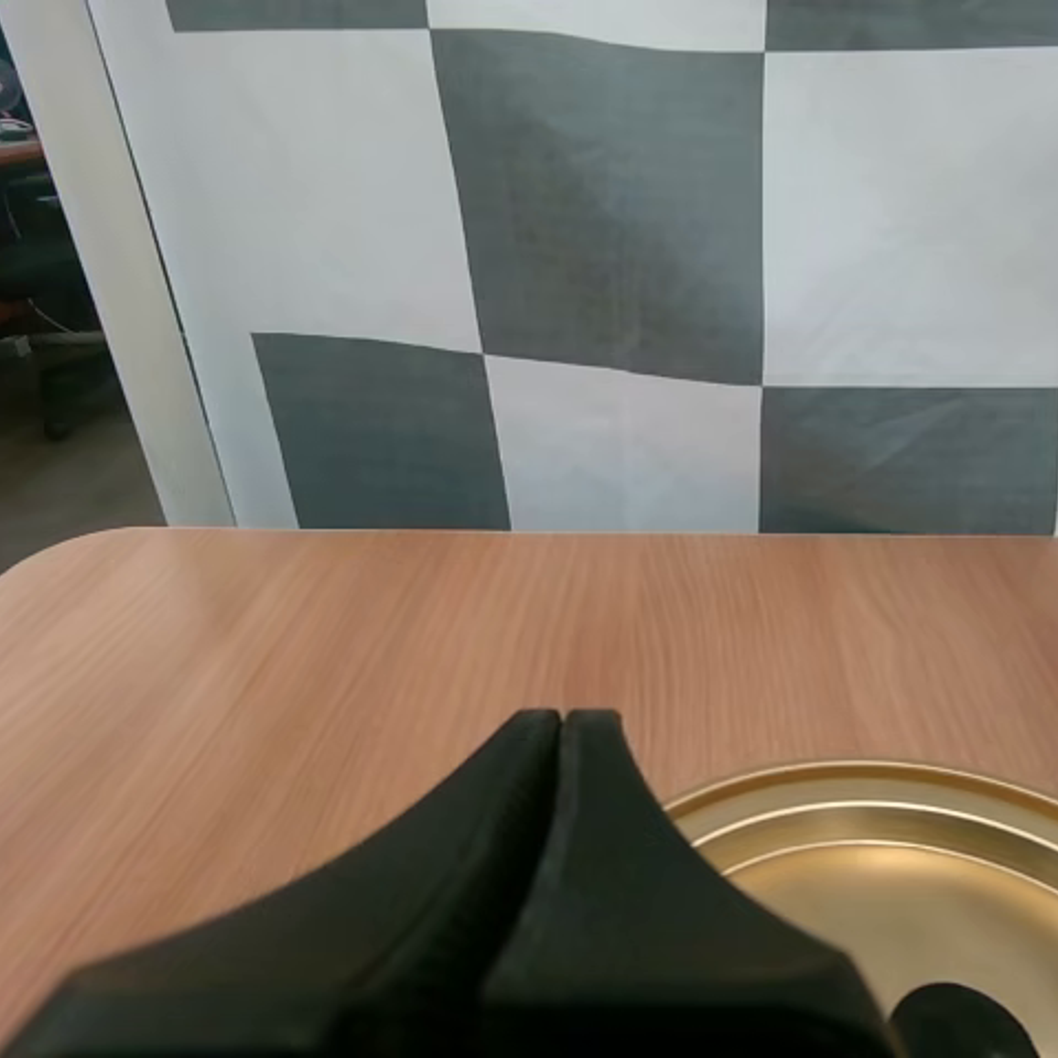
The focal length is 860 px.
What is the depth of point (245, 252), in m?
0.480
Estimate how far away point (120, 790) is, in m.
0.304
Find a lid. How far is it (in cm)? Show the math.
Position in the image: (1041, 915)
Edges: (991, 997), (1039, 795)
Span in the image = sqrt((1039 - 991)**2 + (997 - 795)**2) = 208 px
Real span ~ 4.6 cm
Depth = focal length * real span / span in the image = 860 * 4.6 / 208 = 19.0 cm
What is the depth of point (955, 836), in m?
0.206
